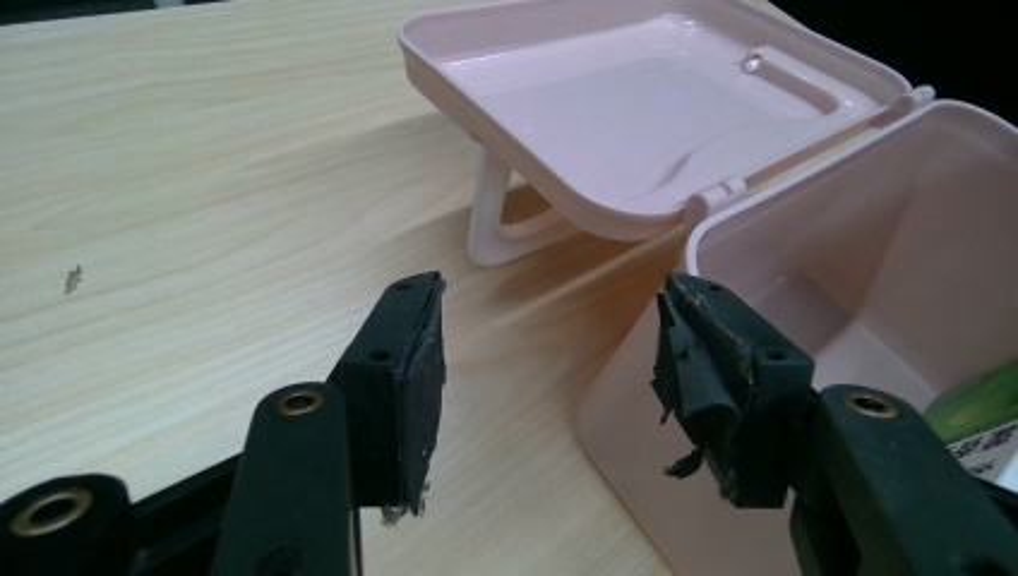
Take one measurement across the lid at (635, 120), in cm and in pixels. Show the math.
Real span ~ 18.3 cm
Endpoints: (457, 120), (872, 120)
Span in pixels = 872 - 457 = 415 px
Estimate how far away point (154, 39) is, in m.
0.35
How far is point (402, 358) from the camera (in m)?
0.07
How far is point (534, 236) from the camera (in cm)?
27.1
